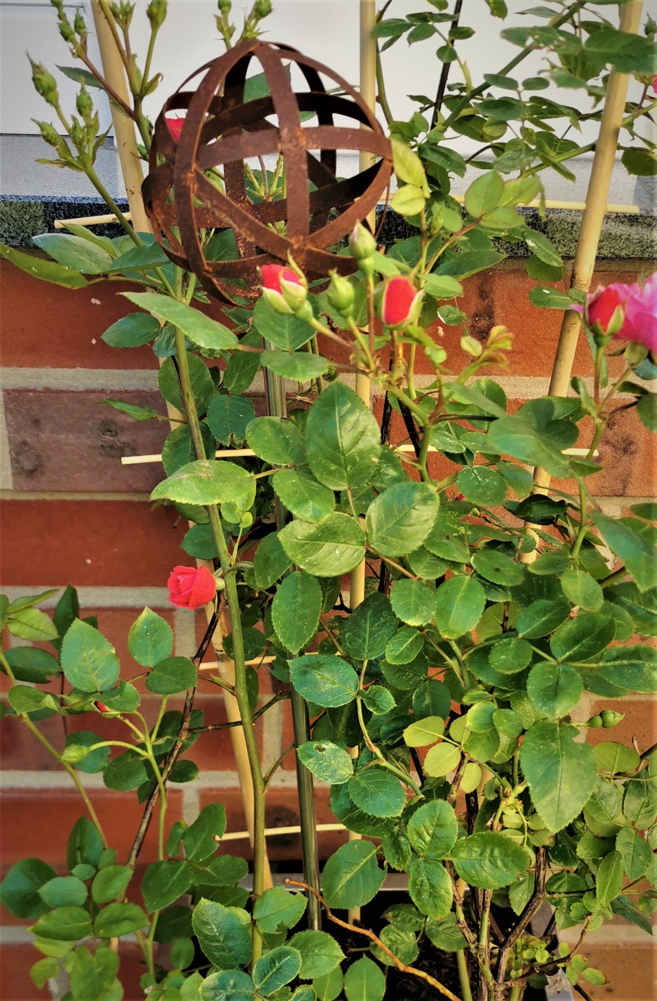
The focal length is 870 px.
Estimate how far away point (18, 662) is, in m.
0.786
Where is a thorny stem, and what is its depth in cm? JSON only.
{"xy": [235, 627], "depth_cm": 66.9}
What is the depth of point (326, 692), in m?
0.602
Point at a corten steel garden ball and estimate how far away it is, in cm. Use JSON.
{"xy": [253, 138], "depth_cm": 50.4}
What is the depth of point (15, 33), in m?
0.944
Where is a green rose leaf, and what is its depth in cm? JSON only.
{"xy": [185, 320], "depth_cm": 48.4}
